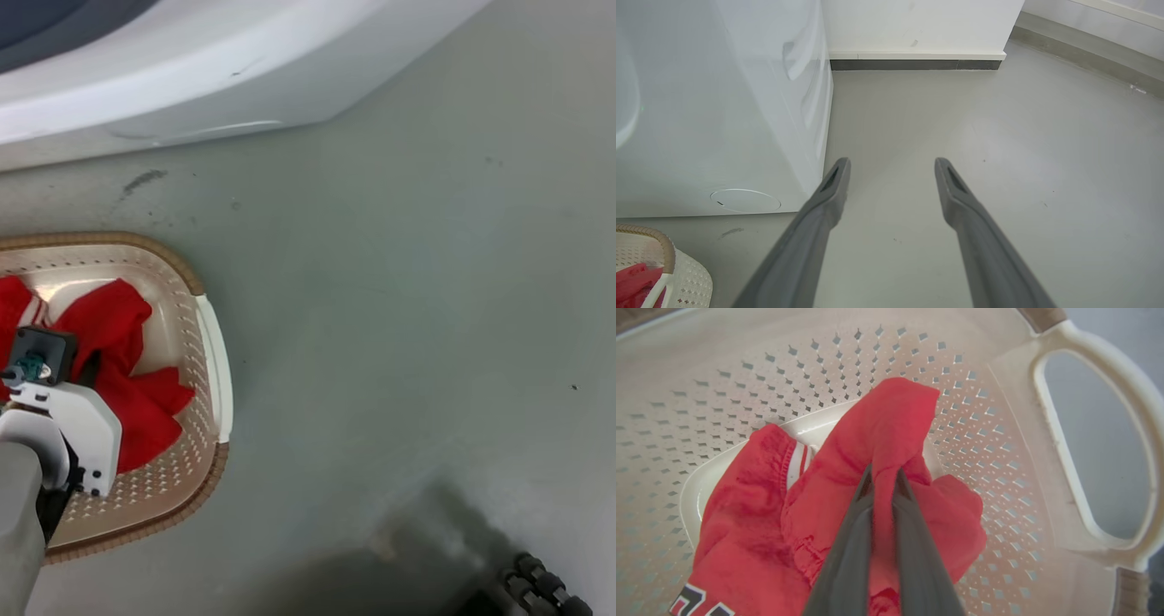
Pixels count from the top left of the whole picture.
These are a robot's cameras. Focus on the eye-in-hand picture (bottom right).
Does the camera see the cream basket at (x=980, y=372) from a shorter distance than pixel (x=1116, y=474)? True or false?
true
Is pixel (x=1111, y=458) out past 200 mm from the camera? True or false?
true
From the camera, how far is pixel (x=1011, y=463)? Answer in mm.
152 mm
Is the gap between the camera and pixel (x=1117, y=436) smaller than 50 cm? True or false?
true
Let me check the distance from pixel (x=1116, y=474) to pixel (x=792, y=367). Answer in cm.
39.6 cm
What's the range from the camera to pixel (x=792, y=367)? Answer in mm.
130 mm
